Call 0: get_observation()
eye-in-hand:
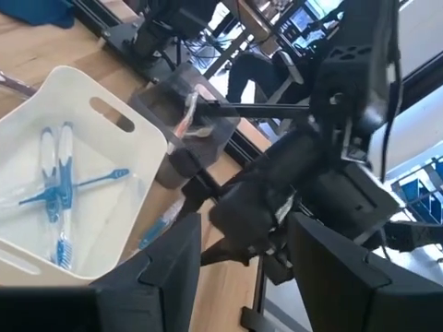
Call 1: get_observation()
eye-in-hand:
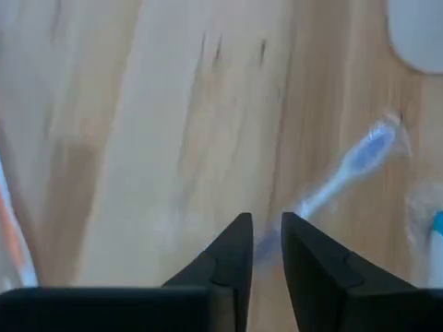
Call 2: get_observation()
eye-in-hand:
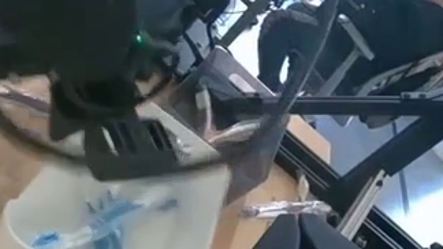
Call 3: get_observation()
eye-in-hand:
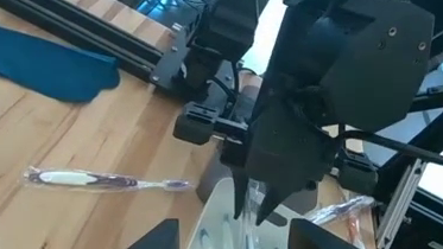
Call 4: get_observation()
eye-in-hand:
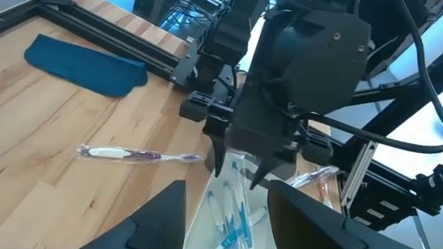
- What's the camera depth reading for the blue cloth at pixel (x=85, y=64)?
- 0.531 m
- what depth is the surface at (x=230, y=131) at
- 0.286 m
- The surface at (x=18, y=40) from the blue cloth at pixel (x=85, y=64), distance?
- 0.122 m
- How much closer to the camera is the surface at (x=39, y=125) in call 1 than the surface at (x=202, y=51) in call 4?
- 0.378 m
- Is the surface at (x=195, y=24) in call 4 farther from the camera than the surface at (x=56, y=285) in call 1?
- Yep
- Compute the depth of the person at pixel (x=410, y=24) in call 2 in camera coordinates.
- 2.008 m
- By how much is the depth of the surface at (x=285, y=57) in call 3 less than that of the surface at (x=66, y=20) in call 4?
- 0.267 m
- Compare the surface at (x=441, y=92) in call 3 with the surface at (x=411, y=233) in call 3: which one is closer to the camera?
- The surface at (x=441, y=92) in call 3
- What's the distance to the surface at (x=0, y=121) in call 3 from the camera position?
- 0.441 m
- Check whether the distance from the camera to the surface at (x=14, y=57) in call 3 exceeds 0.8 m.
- Nope
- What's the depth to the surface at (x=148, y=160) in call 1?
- 0.173 m
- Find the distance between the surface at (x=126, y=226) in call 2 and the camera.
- 0.407 m
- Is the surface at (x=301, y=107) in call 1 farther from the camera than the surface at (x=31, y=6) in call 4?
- Nope
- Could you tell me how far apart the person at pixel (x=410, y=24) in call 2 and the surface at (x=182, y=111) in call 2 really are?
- 1.755 m
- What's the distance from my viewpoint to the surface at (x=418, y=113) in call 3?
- 0.591 m
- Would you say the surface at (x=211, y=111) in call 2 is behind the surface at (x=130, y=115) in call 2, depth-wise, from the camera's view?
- Yep
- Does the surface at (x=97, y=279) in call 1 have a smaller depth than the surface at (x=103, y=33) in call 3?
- Yep
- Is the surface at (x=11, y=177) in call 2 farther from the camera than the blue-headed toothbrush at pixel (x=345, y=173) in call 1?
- Yep
